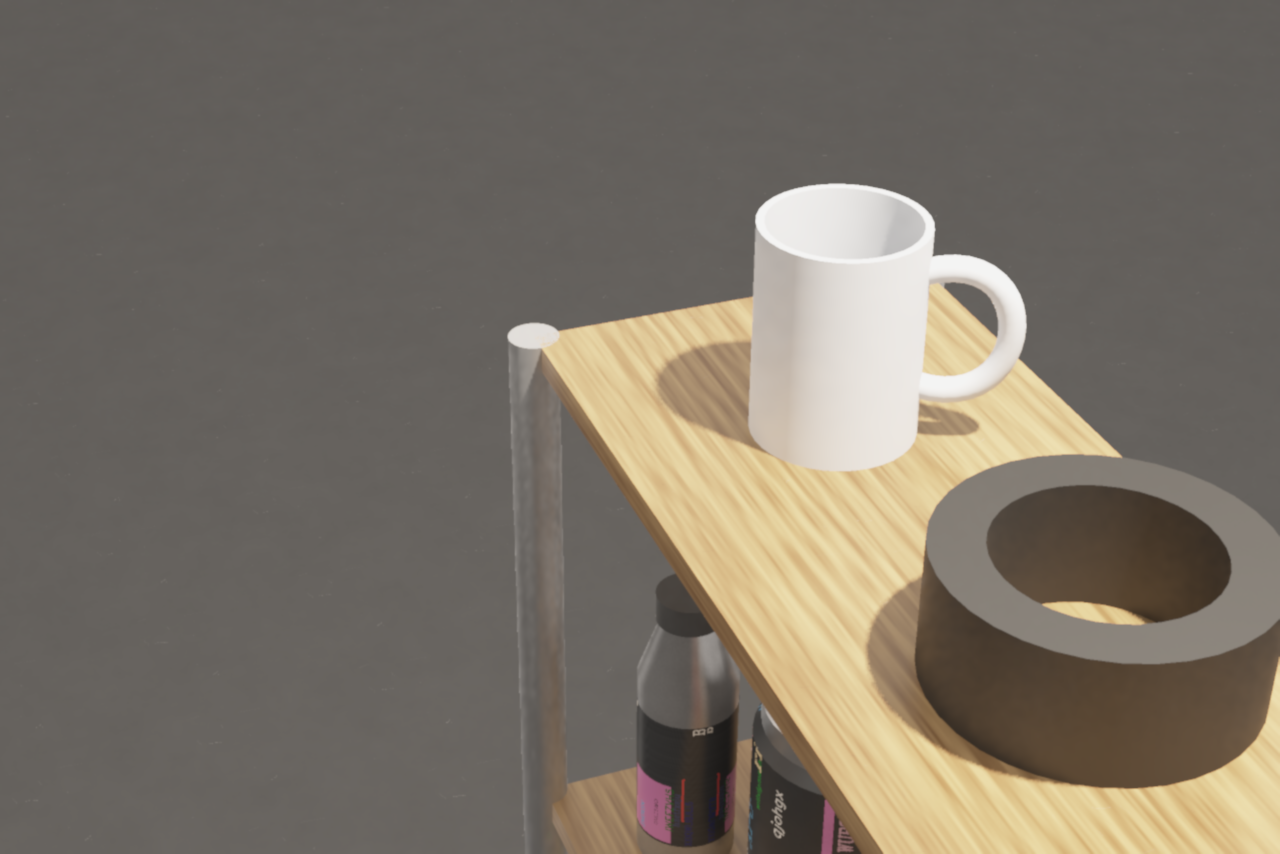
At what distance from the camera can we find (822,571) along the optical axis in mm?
733

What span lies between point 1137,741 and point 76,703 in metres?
1.396

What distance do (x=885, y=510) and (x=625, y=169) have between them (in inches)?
81.95

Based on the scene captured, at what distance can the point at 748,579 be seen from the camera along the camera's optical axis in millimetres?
729

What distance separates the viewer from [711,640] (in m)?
0.904

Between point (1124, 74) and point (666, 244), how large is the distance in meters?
0.883

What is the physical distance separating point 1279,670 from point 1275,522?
148.1cm

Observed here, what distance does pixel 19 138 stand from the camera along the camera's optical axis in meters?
2.887

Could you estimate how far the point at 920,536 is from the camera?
29.59 inches

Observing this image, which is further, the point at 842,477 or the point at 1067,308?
the point at 1067,308

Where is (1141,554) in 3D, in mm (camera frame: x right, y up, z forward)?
(167, -43, 701)

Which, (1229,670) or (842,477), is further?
(842,477)

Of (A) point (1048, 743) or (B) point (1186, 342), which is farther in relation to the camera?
(B) point (1186, 342)

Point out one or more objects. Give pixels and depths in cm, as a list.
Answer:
- mug (856, 326): 75.5 cm
- bottle (685, 732): 91.6 cm

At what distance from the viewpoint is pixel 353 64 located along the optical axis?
10.236 feet

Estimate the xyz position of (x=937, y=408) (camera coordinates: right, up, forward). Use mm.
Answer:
(117, 7, 827)

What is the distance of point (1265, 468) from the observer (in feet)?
7.185

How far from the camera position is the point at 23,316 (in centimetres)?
245.7
